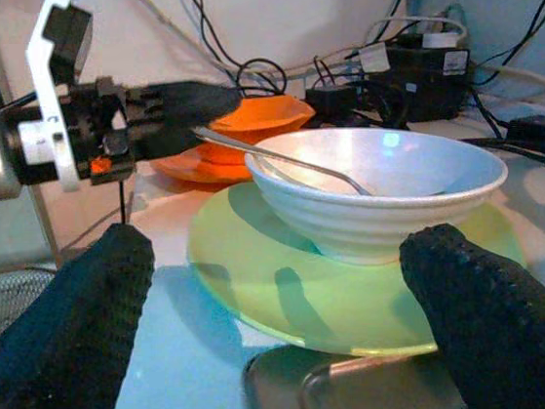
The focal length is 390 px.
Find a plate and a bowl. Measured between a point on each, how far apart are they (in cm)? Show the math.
Plate: at (318, 303), depth ≈ 20.2 cm
Bowl: at (357, 229), depth ≈ 20.7 cm
Gap in the image plane ≈ 4.3 cm
Depth gap = 20.7 - 20.2 = 0.5 cm
Straight-line distance = √(gap in the image plane² + depth gap²) = √(4.3² + 0.5²) = 4.3 cm
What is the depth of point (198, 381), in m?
0.181
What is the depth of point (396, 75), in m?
0.629
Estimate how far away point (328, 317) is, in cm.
19.0
